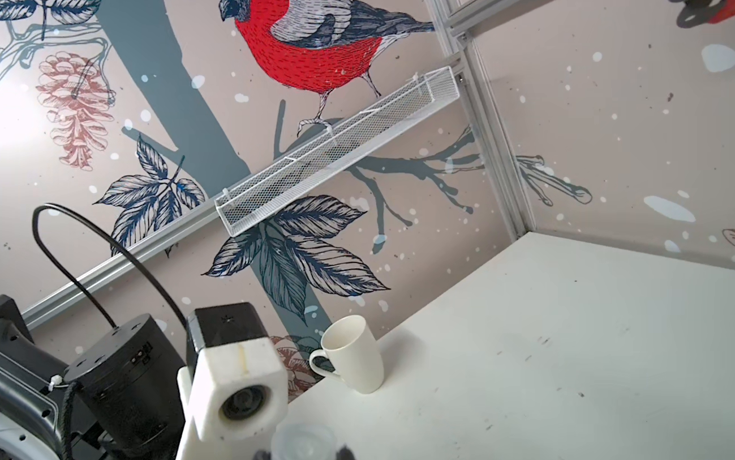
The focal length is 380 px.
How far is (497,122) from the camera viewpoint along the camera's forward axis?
32.68 inches

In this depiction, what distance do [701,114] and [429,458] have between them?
52.4 centimetres

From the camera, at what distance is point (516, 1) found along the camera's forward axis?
0.624 metres

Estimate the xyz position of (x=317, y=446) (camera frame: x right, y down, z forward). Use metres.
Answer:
(-0.012, 0.047, 0.086)

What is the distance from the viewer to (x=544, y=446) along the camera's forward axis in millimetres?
451

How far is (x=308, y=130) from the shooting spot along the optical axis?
71.1 centimetres

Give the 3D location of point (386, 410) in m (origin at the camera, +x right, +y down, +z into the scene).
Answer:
(0.025, 0.258, 0.583)

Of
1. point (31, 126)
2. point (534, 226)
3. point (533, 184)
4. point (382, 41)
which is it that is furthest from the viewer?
point (534, 226)

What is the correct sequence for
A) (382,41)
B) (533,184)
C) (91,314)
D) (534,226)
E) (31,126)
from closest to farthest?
(31,126) < (91,314) < (382,41) < (533,184) < (534,226)

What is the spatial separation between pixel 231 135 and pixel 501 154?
0.545 metres

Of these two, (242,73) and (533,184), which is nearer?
(242,73)

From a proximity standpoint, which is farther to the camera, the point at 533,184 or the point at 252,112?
the point at 533,184

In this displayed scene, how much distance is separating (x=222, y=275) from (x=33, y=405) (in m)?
0.424

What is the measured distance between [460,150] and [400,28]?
0.252 metres

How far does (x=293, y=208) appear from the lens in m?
0.718

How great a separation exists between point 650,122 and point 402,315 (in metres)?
0.497

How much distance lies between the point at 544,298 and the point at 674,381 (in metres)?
0.209

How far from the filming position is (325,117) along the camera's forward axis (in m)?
0.721

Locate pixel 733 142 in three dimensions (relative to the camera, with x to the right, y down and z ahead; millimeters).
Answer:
(431, -95, 552)

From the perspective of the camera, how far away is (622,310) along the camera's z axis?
58.0cm

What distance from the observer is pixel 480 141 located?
85.3 cm

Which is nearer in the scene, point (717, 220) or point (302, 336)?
point (717, 220)

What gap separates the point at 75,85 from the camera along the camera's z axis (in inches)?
21.51
